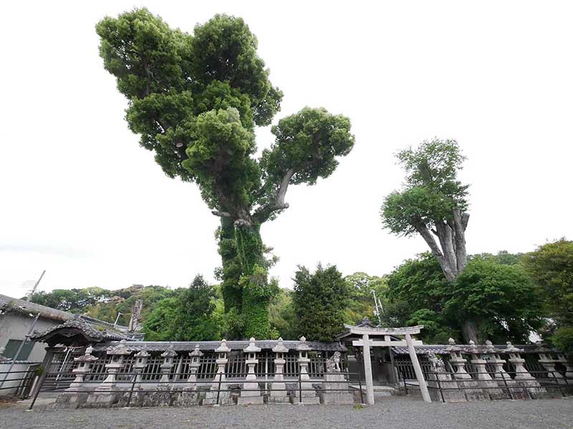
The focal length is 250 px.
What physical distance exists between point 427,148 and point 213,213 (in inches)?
709

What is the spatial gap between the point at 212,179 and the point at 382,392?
1250 cm

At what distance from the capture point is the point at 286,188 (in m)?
16.4

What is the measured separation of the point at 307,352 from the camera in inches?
372

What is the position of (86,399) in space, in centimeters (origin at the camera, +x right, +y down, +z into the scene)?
(-633, 585, 791)

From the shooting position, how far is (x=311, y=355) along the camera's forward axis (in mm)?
10680

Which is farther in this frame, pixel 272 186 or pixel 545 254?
pixel 272 186

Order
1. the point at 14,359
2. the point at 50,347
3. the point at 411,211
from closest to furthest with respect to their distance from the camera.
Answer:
the point at 50,347 < the point at 14,359 < the point at 411,211

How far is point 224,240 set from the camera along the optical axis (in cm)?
1562

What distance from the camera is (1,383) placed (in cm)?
875

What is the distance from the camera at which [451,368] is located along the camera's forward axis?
1041cm

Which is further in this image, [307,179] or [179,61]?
[307,179]

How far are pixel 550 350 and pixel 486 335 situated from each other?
286 cm

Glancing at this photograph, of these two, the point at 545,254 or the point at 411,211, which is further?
the point at 411,211

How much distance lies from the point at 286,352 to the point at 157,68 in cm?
1570

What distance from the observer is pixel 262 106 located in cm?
1772

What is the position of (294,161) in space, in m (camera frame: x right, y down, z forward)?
(0.49, -3.47, 16.27)

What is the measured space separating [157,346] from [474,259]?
21.4 meters

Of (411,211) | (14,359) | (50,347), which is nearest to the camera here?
(50,347)

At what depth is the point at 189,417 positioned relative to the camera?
5965mm

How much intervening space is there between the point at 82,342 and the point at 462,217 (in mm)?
22976

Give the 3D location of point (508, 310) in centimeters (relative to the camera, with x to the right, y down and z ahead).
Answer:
(1226, 531, 1379)

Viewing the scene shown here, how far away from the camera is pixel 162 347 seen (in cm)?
978
